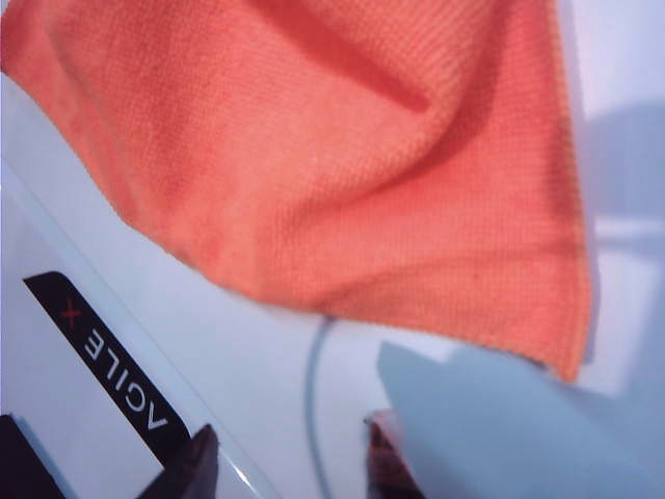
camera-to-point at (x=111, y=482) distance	23.0 centimetres
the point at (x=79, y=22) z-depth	15.4 centimetres
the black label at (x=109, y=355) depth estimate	22.2 centimetres
